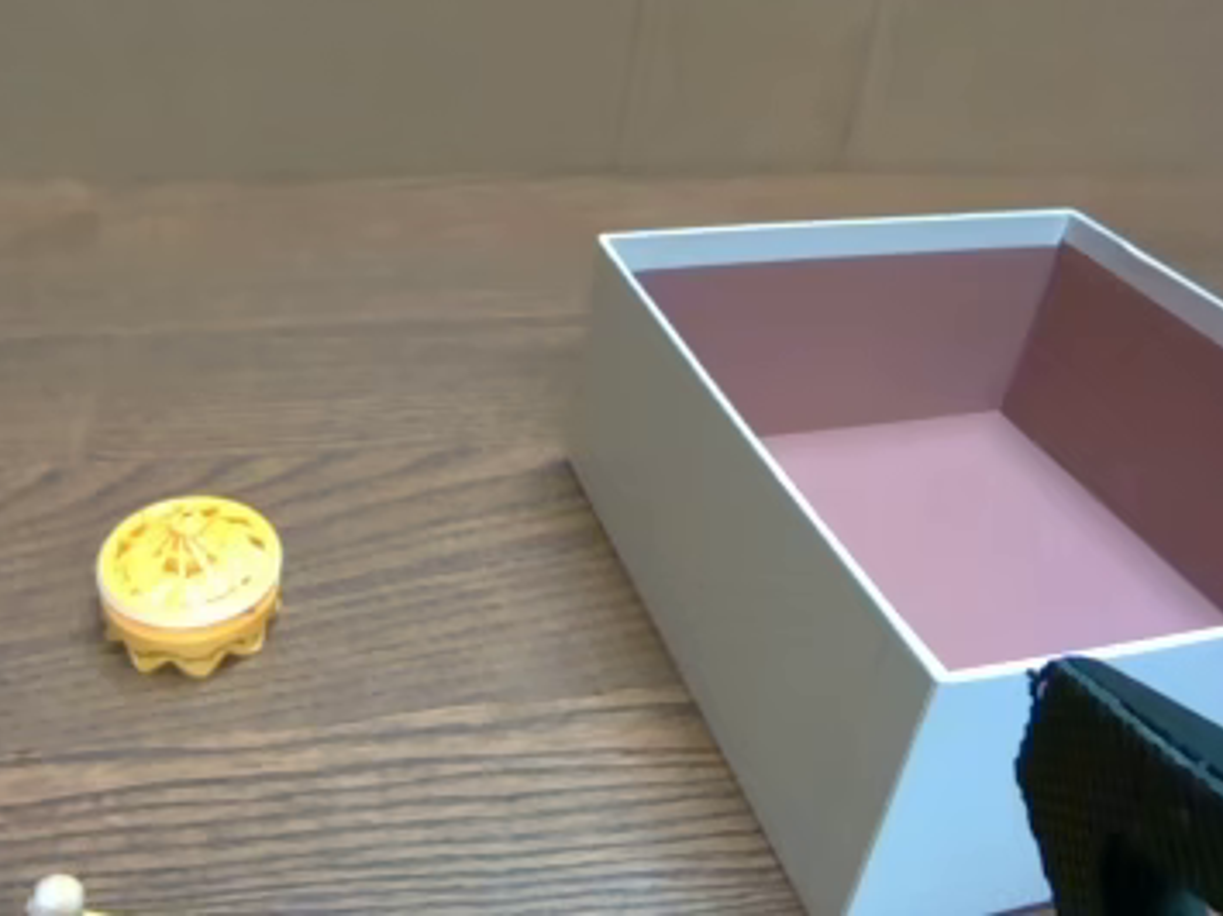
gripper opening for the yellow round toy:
5.0 centimeters
